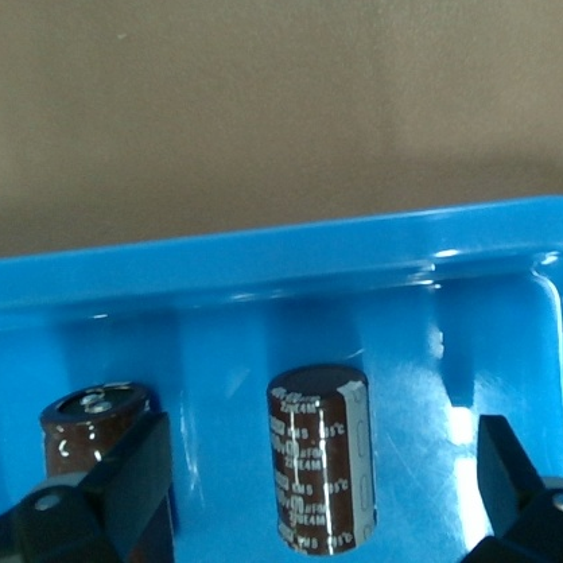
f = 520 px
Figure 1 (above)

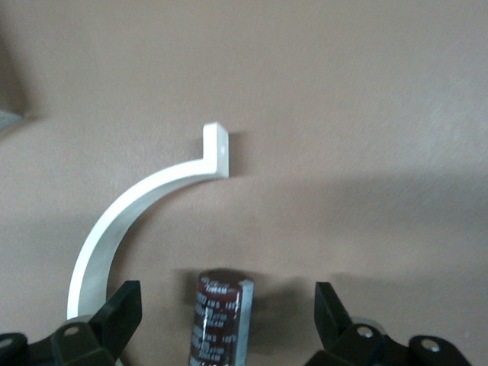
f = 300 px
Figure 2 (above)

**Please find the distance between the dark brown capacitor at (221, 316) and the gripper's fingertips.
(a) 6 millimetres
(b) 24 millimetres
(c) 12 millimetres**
(b)

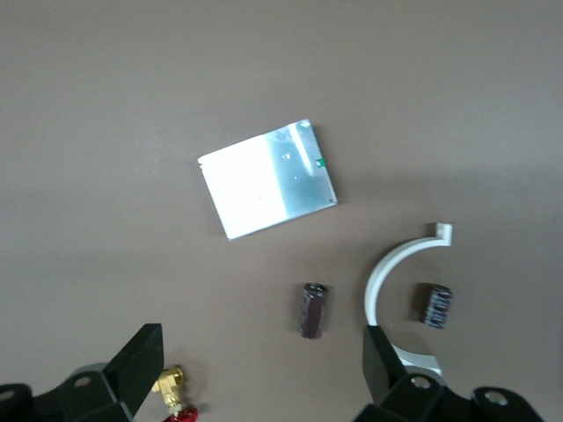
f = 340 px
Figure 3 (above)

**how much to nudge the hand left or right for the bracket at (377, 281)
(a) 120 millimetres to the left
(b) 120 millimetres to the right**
(b)

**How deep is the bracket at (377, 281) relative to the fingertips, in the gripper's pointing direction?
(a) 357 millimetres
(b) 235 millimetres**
(b)

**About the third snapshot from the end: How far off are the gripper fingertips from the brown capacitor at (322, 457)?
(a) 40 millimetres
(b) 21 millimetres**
(b)

